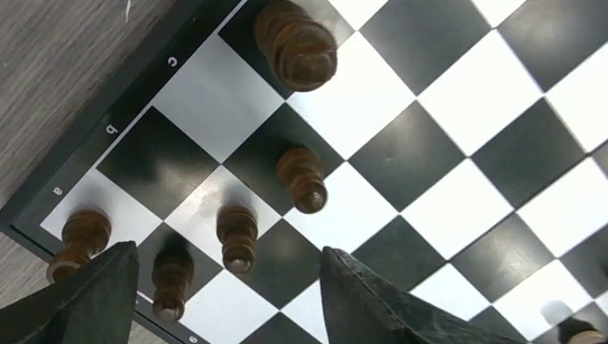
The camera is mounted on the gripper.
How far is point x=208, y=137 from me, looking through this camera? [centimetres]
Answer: Around 17 cm.
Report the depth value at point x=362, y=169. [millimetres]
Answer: Around 181 mm.
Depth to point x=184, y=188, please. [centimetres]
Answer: Around 17 cm.
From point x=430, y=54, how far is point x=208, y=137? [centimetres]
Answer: Around 8 cm.
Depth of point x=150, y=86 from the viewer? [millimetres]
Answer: Around 156 mm.
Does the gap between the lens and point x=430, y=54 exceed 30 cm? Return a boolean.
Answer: False
